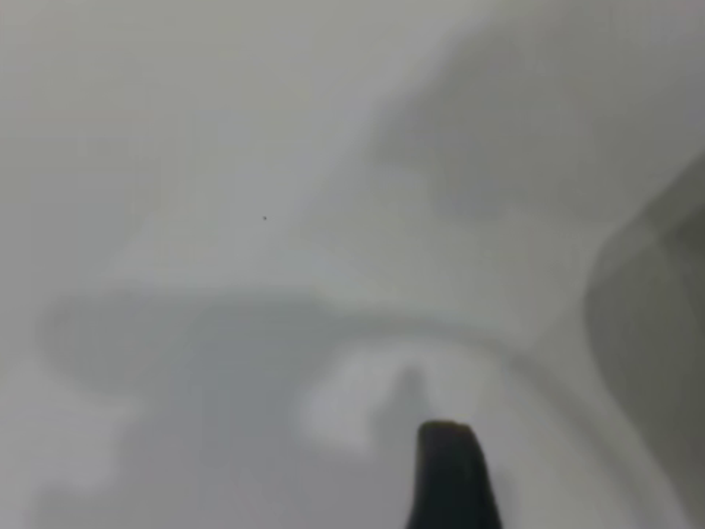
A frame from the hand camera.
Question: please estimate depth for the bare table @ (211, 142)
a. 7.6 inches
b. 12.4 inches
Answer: b.

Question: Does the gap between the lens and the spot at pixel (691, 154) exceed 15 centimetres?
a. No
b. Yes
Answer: b.

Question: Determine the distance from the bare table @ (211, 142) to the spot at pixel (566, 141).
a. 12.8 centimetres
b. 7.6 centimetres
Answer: a.

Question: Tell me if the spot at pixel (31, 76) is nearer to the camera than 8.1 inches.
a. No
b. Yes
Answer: a.

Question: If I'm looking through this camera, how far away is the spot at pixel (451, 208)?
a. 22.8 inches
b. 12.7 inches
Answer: b.

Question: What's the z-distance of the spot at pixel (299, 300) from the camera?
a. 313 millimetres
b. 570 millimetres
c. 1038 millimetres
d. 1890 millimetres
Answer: a.

